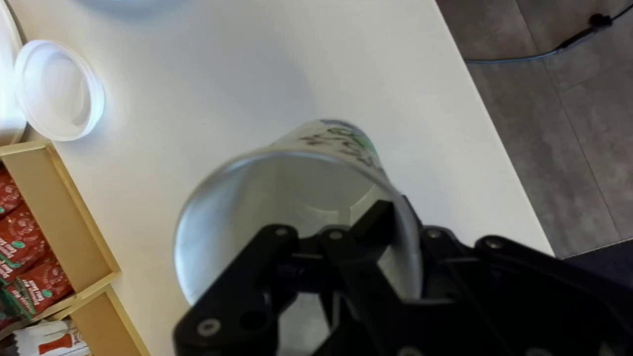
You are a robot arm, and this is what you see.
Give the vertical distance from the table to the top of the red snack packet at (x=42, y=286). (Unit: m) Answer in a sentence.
Its top is 0.076 metres up.
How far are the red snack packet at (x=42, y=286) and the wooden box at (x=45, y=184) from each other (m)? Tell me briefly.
About 0.099 metres apart.
